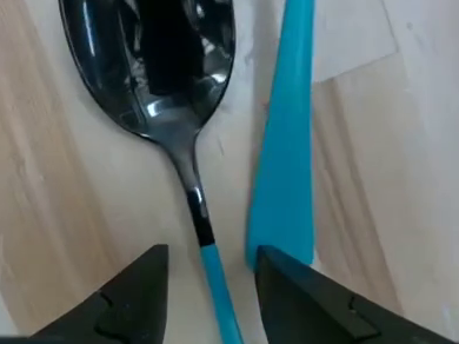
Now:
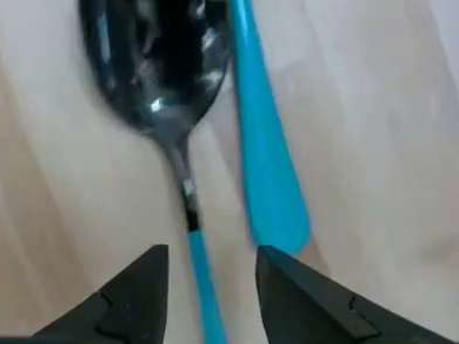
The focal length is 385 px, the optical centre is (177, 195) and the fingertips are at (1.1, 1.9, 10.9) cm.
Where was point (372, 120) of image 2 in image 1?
[455, 126]
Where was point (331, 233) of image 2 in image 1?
[400, 251]
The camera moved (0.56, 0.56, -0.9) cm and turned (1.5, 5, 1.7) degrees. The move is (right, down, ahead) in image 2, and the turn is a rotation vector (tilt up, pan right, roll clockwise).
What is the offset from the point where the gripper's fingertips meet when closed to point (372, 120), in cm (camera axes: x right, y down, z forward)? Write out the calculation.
Match in image 1: (455, 126)
Lens distortion: small
Without the rotation = (455, 126) rotated by (-1.5, -5, -1.7) degrees = (404, 133)
Disparity in x = 404 - 372 = 32 px
Pixels from centre = 404 - 177 = 227 px
Depth = (focal length * move right - pixels from centre * move ahead) / disparity = (385 * 0.56 - 227 * (-0.9)) / 32 = (215.6 - (-204.3)) / 32 = 419.9 / 32 = 13.1 cm
Right of the camera = (x - centre x) * depth / focal length = (372 - 177) * 13.1 / 385 = 6.6 cm
Down from the camera = (y - centre y) * depth / focal length = (120 - 195) * 13.1 / 385 = -2.6 cm
From the fingertips = (right, down, depth) - fingertips = (6.6, -2.6, 13.1) - (1.1, 1.9, 10.9) = (5.5, -4.5, 2.2) cm
Would the fingertips close on that exact spot? no
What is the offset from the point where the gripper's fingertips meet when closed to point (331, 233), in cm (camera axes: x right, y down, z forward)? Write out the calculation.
Match in image 1: (400, 251)
Lens distortion: small
Without the rotation = (400, 251) rotated by (-1.5, -5, -1.7) degrees = (360, 253)
Disparity in x = 360 - 331 = 29 px
Pixels from centre = 360 - 177 = 183 px
Depth = (focal length * move right - pixels from centre * move ahead) / disparity = (385 * 0.56 - 183 * (-0.9)) / 29 = (215.6 - (-164.7)) / 29 = 380.3 / 29 = 13.1 cm
Right of the camera = (x - centre x) * depth / focal length = (331 - 177) * 13.1 / 385 = 5.2 cm
Down from the camera = (y - centre y) * depth / focal length = (233 - 195) * 13.1 / 385 = 1.3 cm
From the fingertips = (right, down, depth) - fingertips = (5.2, 1.3, 13.1) - (1.1, 1.9, 10.9) = (4.1, -0.6, 2.2) cm
Would the fingertips close on that exact spot? no
